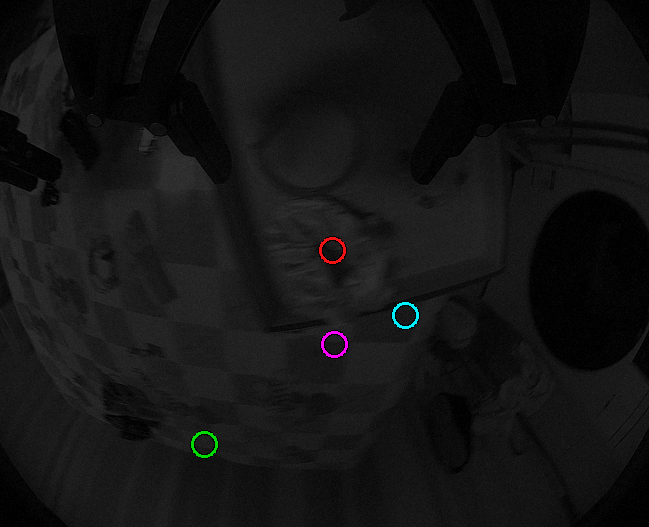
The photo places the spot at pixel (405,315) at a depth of 228 millimetres.
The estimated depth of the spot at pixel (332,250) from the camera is 168 millimetres.
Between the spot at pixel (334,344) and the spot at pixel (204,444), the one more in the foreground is the spot at pixel (334,344).
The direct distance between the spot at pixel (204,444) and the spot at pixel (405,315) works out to 436 millimetres.
